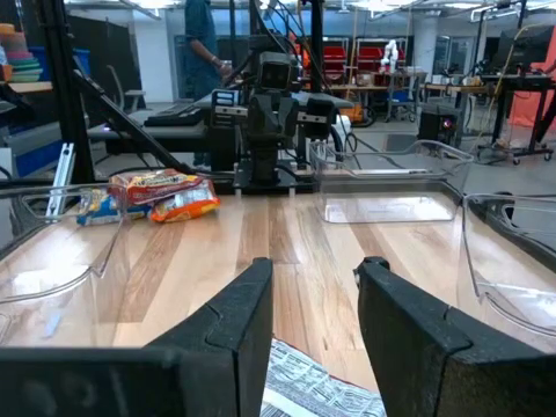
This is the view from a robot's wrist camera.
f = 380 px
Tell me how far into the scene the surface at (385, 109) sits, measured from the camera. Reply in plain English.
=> Along the camera's viewing axis, the surface at (385, 109) is 5.14 m out.
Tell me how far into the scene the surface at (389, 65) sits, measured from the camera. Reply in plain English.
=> Along the camera's viewing axis, the surface at (389, 65) is 4.99 m out.
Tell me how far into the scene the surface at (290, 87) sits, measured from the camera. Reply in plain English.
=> Along the camera's viewing axis, the surface at (290, 87) is 0.59 m out.
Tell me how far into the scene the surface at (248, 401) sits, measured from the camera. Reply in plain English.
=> Along the camera's viewing axis, the surface at (248, 401) is 0.08 m out.
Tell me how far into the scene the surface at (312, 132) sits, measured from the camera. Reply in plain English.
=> Along the camera's viewing axis, the surface at (312, 132) is 0.60 m out.
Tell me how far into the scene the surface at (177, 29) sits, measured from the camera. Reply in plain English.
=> Along the camera's viewing axis, the surface at (177, 29) is 4.48 m out.
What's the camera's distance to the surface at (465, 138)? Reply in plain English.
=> The photo places the surface at (465, 138) at a depth of 4.87 m.
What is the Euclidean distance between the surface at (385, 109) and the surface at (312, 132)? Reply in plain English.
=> Measured point to point, the surface at (385, 109) and the surface at (312, 132) are 4.92 m apart.
